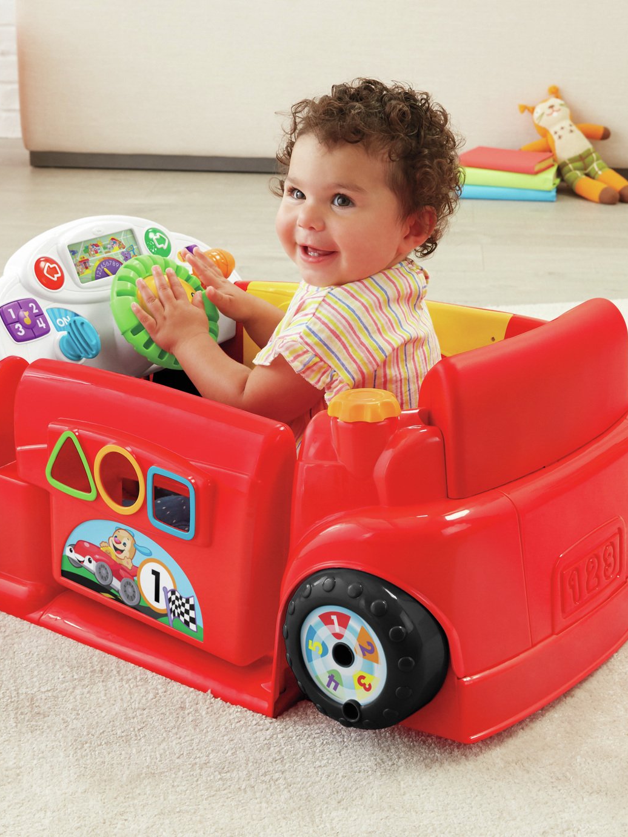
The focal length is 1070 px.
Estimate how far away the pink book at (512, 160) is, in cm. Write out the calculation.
Endpoints: (459, 156), (553, 164)
Actual size ≈ 20.7 cm
Apparent size = √((553 - 459)² + (164 - 156)²) = 94 px
Distance from the camera = focal length · actual size / apparent size = 1070 · 20.7 / 94 = 235.6 cm
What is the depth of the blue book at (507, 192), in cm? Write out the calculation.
Endpoints: (461, 192), (556, 195)
Actual size ≈ 20.8 cm
Apparent size = √((556 - 461)² + (195 - 192)²) = 95 px
Distance from the camera = focal length · actual size / apparent size = 1070 · 20.8 / 95 = 234.3 cm
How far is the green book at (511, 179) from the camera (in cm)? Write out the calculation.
Endpoints: (463, 179), (556, 177)
Actual size ≈ 20.3 cm
Apparent size = √((556 - 463)² + (179 - 177)²) = 93 px
Distance from the camera = focal length · actual size / apparent size = 1070 · 20.3 / 93 = 233.6 cm
